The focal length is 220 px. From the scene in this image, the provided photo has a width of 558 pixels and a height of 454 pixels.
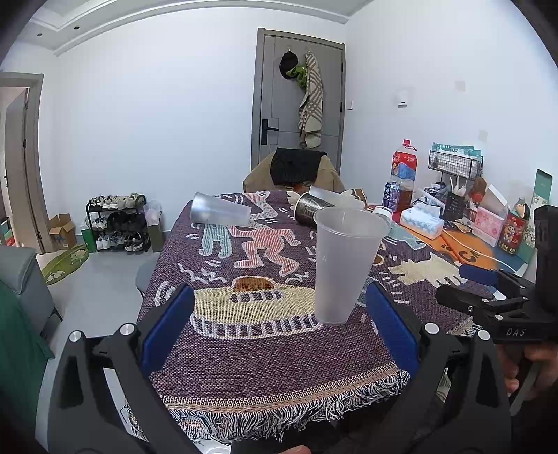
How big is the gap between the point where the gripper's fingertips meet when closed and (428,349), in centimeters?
9.4

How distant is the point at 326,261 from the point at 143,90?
214.0 centimetres

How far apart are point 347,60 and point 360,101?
560 mm

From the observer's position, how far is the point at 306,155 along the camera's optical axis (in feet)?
4.041

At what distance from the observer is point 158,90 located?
1.429 m

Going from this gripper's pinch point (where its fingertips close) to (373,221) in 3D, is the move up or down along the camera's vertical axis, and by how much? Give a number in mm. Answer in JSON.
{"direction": "up", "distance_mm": 39}

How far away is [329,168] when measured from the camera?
116.1 cm

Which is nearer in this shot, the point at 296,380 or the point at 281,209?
the point at 296,380

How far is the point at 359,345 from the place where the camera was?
239mm

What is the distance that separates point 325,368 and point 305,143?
1.864m

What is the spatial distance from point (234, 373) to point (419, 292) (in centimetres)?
34.4

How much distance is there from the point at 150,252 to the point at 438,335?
7.078ft

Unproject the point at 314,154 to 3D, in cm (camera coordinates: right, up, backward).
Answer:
(20.6, 41.3, -121.9)

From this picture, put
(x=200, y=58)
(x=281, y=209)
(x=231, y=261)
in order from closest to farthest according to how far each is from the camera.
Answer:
(x=231, y=261) < (x=281, y=209) < (x=200, y=58)

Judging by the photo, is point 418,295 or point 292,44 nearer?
point 418,295

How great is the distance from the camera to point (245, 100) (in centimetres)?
167.2

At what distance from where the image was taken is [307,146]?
1.839 meters

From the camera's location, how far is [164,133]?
63.34 inches

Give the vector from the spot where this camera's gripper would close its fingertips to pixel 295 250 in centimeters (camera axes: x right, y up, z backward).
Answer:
(3.6, -2.4, -34.4)

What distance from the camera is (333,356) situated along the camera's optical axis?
22.9 cm

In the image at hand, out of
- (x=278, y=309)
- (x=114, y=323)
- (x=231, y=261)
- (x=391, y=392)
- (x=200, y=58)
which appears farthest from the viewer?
(x=200, y=58)

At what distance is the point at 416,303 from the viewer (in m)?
0.305

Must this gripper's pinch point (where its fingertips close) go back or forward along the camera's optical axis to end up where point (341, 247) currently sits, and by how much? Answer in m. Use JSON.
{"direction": "forward", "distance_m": 0.085}

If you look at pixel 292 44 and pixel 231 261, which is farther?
pixel 292 44

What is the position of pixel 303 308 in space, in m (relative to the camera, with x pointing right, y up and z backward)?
(0.037, -0.128, -0.311)

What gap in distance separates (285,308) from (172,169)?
1.867 meters

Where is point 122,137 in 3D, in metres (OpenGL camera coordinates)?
(-1.469, 0.815, -1.492)
